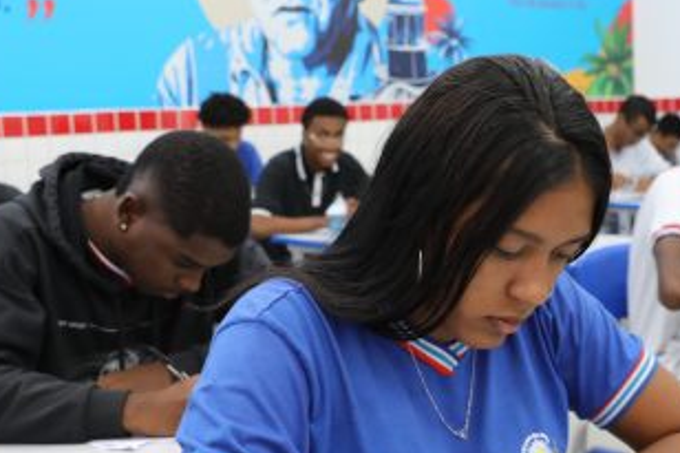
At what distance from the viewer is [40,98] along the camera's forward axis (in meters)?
5.39

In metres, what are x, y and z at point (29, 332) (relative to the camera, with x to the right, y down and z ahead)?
(-0.53, 0.19, 1.84)

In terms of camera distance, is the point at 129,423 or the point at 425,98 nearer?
the point at 425,98

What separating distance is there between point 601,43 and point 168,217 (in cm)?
669

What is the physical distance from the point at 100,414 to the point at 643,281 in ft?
5.35

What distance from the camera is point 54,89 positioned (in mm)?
5421

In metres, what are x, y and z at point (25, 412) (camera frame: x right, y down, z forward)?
(-0.50, 0.30, 1.70)

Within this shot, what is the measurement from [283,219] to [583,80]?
3692 mm

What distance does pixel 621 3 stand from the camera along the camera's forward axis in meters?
8.01

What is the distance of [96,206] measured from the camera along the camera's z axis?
191 cm

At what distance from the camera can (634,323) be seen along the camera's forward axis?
2.80m

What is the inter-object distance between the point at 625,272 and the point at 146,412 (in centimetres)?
170

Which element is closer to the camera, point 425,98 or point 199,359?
point 425,98

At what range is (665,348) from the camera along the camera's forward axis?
8.98ft

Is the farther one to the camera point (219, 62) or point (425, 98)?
point (219, 62)

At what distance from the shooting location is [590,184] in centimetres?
104

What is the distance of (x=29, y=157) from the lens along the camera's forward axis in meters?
5.34

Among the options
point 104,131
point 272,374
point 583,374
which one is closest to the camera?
point 272,374

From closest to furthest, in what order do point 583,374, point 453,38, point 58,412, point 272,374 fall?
point 272,374
point 583,374
point 58,412
point 453,38

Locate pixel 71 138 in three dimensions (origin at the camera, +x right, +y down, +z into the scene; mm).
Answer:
(-1358, -445, 5459)

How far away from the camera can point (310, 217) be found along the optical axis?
16.4 ft

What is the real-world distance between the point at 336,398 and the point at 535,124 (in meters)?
0.35

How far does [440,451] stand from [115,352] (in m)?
1.04
